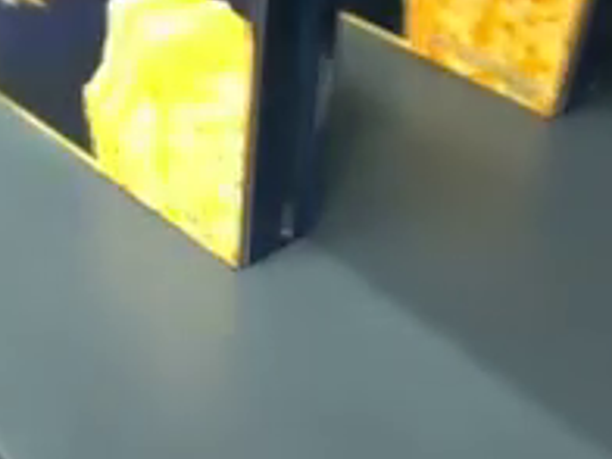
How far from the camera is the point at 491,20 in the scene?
0.40 meters

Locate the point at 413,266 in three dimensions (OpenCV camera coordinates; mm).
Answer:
(32, 12, 321)

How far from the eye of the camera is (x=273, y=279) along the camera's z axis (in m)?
0.31

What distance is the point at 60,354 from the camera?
11.10 inches

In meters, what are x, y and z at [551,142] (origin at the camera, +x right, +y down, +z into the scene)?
(0.084, -0.029, 0.379)

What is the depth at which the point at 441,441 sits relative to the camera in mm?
265

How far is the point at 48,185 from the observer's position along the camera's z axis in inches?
13.57

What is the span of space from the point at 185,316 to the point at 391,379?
6.2 cm

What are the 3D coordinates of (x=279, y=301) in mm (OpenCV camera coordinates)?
(-9, 22, 305)

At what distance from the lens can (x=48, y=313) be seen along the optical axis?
0.29 m

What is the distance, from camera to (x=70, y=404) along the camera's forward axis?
0.27 metres

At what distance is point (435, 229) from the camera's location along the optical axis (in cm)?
33.6

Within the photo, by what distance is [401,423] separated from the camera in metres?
0.27

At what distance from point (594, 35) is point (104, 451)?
232 millimetres

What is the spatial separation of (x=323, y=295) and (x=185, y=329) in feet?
0.14

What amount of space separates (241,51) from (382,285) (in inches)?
3.27
